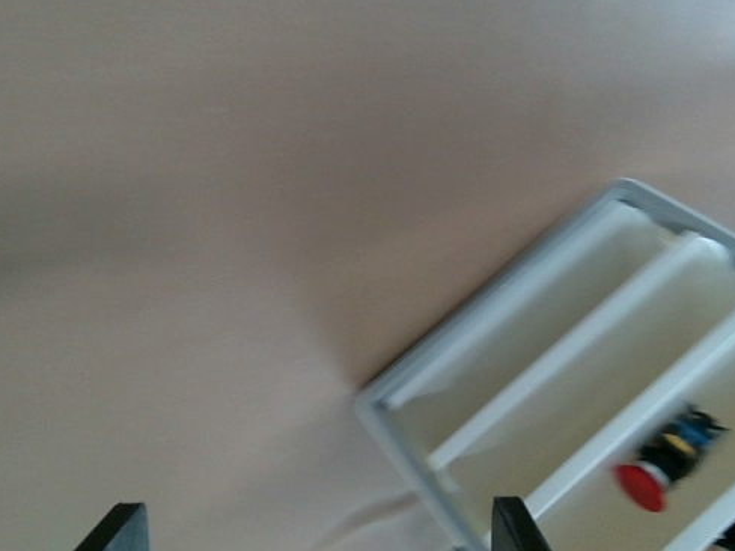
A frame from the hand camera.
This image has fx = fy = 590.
The segment joining the surface at <249, 145> and the surface at <470, 220> has a length of 180 millimetres.
The surface at <470, 220> appears at a camera distance of 412 millimetres.
From the lens, the surface at <45, 143> is about 242 millimetres away.
